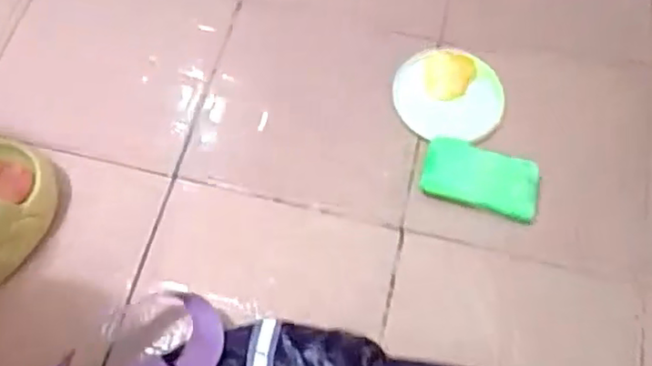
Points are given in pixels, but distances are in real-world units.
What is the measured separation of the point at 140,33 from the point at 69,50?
6.8 centimetres

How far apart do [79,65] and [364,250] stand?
1.041 feet

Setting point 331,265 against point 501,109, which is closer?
point 331,265

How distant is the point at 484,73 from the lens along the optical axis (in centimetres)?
57.6

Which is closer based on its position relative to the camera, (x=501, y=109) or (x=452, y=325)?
(x=452, y=325)

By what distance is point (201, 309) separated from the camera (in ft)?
1.491

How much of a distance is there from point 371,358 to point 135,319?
17.9 centimetres

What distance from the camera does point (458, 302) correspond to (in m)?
0.495

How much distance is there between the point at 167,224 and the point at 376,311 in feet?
0.623

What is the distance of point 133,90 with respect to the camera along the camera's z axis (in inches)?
22.52

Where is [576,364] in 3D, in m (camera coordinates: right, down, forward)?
(0.194, 0.140, 0.475)

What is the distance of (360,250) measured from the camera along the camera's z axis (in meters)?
0.510

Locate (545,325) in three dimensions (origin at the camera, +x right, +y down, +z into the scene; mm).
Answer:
(173, 113, 487)

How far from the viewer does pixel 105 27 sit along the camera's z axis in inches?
22.92

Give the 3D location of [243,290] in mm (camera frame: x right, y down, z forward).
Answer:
(-67, 87, 497)

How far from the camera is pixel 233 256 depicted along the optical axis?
1.671 feet

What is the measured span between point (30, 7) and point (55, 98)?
0.323 ft

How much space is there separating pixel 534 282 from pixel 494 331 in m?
0.055

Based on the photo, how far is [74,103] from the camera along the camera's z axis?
1.853 feet

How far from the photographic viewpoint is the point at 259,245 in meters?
0.514

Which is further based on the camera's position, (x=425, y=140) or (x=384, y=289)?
(x=425, y=140)
